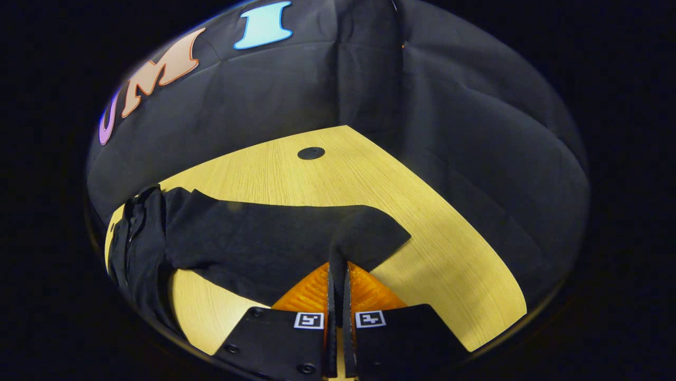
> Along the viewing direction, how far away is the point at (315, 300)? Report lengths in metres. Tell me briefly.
Roughly 0.089 meters.
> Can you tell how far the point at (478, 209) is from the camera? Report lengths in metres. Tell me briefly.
0.463 meters, roughly.
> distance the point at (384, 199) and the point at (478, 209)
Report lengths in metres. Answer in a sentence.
My estimate is 0.514 meters.
